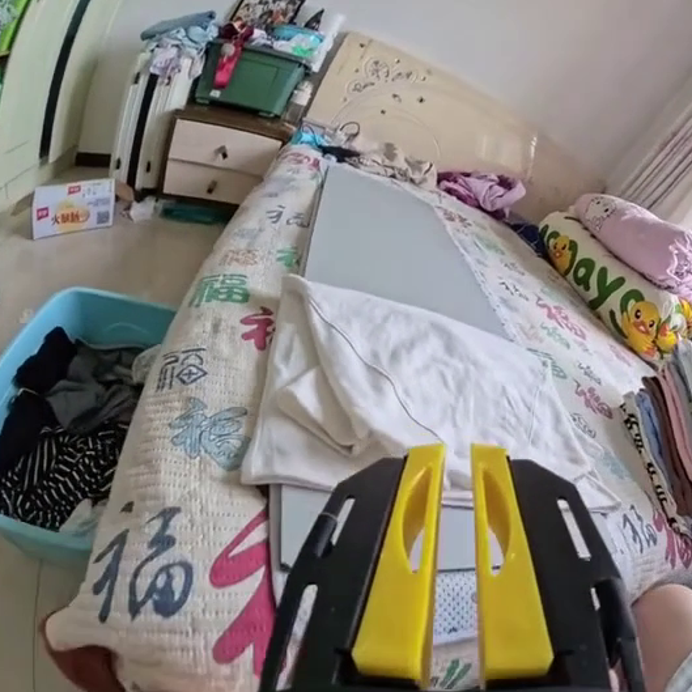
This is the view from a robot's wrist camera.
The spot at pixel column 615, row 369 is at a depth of ninety-one centimetres.
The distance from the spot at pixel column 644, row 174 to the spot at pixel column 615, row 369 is one hundred sixty-six centimetres.
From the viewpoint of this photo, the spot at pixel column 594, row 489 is forty-two centimetres away.
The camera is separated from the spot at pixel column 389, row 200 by one hundred twenty-six centimetres.
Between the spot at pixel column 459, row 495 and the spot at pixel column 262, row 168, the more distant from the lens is the spot at pixel column 262, row 168.
